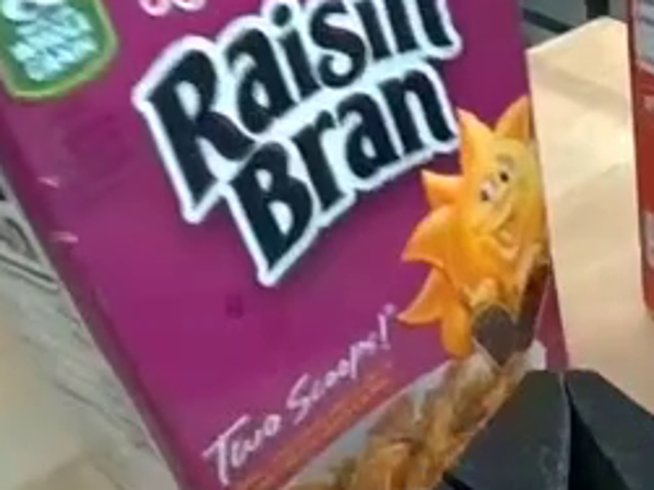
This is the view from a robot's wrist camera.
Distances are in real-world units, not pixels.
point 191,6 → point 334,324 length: 40 mm.
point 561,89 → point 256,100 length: 217 mm.
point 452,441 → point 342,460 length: 16 mm.
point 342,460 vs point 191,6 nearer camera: Point 191,6.
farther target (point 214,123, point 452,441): Point 452,441.
